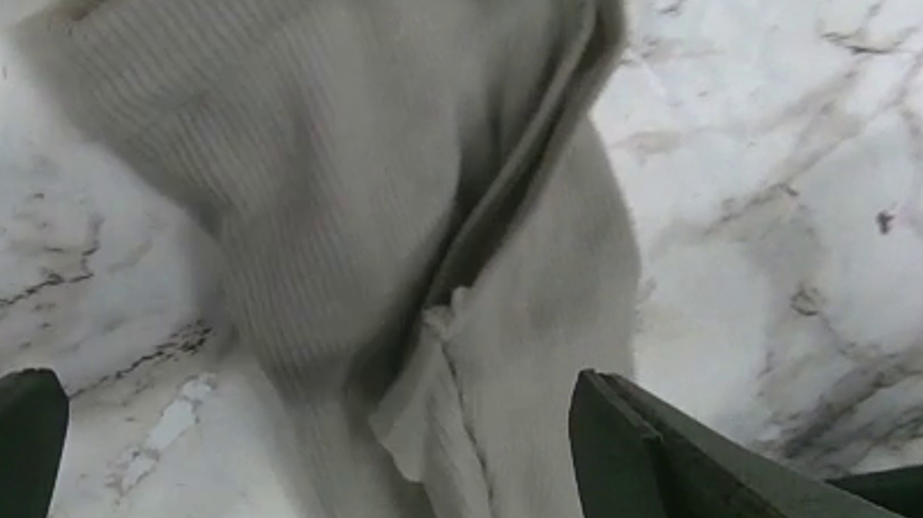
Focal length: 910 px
How far ahead along the tool axis is the grey cloth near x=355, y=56 from the TCP? Use m. Number only. Answer: 0.048
Which way, and how far, should the hand shift sideways to be centered on the grey cloth? Use m. Number only. Count right as positive. Answer: +0.007
